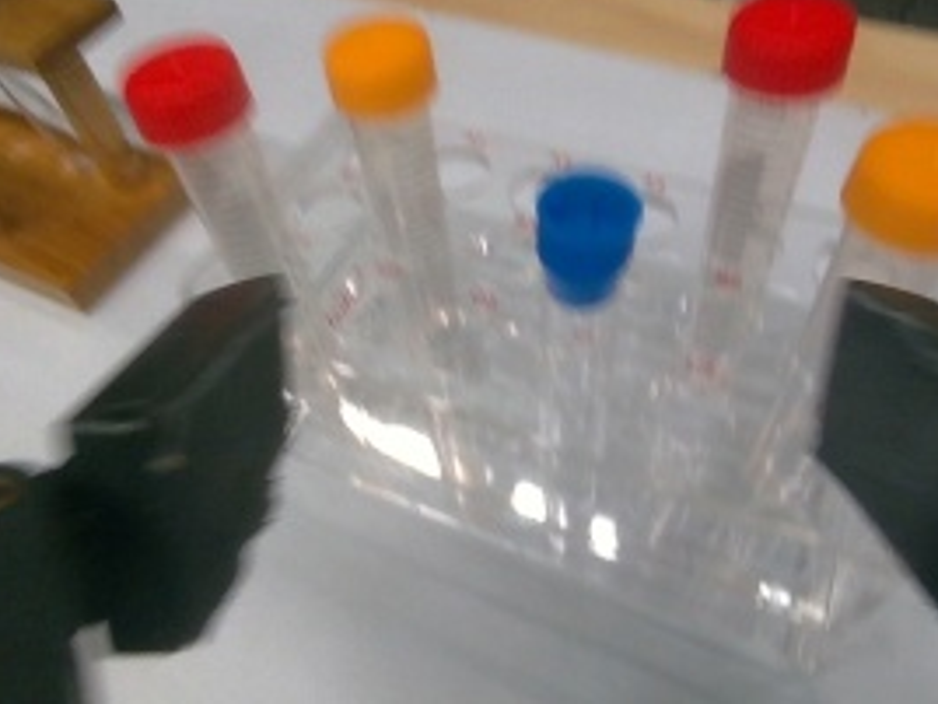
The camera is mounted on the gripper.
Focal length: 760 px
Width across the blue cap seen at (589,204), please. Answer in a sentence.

I'd say 14 millimeters.

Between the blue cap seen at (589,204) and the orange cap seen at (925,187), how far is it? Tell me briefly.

Close to 48 millimeters.

